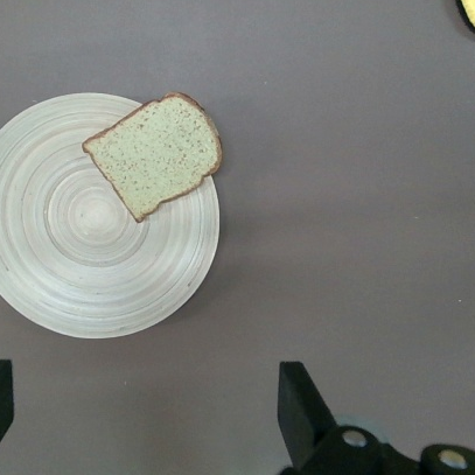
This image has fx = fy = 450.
Q: left or right: which way does the bread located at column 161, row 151 go to reach the plate located at column 62, row 250?
A: Left
Q: Regarding the picture, is the bread down or up from the plate located at column 62, row 250?
A: Up
